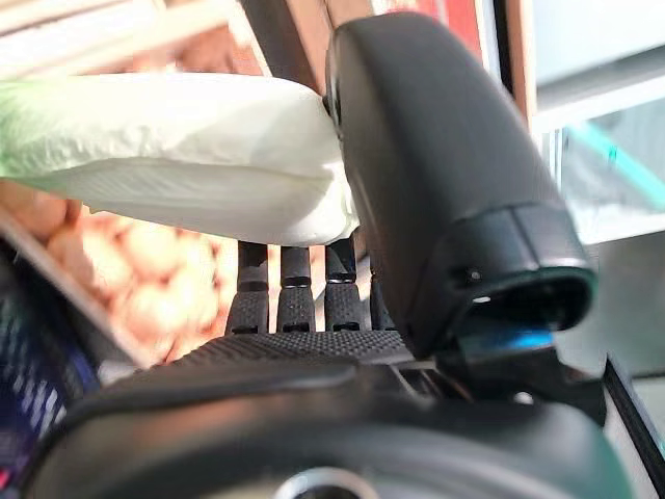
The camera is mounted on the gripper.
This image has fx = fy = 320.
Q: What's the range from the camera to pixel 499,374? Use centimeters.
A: 5.6 centimeters
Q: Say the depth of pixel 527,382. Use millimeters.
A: 56 millimeters
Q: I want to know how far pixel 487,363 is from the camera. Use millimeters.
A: 56 millimeters
